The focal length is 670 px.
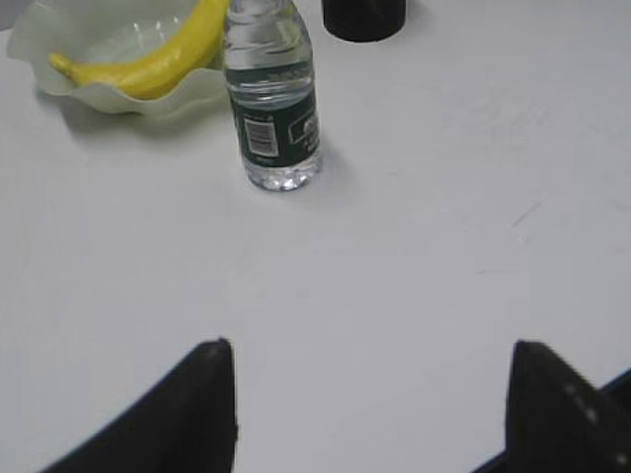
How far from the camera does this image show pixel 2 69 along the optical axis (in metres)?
0.613

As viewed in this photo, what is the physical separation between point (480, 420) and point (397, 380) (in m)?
0.050

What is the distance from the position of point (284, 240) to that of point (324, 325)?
7.4 cm

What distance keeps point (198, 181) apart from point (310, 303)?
142 mm

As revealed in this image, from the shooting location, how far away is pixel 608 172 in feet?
1.578

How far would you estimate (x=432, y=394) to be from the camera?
0.381m

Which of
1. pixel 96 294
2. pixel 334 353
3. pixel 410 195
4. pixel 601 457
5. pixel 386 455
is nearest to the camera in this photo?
pixel 601 457

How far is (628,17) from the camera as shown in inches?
23.81

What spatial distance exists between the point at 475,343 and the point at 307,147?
17.4 centimetres

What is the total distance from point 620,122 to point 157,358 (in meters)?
0.382

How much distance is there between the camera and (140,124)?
0.552m

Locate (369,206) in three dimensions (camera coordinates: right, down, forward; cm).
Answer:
(3.8, -2.1, 47.6)

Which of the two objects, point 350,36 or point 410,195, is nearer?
point 410,195

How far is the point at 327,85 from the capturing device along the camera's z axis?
570 mm

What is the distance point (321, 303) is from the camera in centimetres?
42.6

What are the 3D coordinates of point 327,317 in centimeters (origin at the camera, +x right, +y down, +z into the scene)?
(0.7, 5.0, 41.8)

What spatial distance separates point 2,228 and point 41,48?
0.551 feet

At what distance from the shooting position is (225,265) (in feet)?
1.480

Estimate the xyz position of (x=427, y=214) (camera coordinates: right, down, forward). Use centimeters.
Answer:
(7.8, -1.5, 46.7)

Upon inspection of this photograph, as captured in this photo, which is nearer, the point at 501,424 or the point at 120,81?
the point at 501,424

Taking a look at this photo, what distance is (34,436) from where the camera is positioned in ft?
1.255

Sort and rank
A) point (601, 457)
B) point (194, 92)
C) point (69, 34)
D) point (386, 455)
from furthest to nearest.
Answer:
point (69, 34) → point (194, 92) → point (386, 455) → point (601, 457)

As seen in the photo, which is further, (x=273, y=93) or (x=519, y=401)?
(x=273, y=93)
